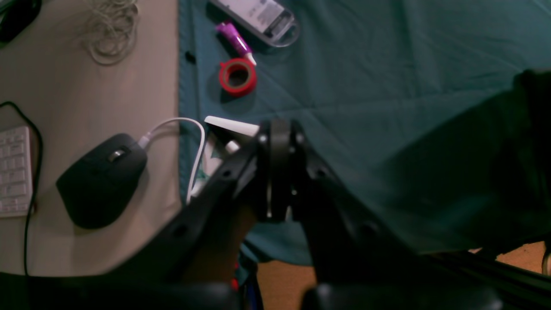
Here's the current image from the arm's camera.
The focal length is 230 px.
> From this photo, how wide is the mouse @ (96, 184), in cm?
approximately 7.5 cm
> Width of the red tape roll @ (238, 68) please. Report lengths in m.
approximately 0.048 m
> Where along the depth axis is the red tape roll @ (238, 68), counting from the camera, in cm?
approximately 30.5 cm
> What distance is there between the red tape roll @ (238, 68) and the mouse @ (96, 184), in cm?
approximately 22.0 cm
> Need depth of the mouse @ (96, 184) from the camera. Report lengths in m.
approximately 0.269 m
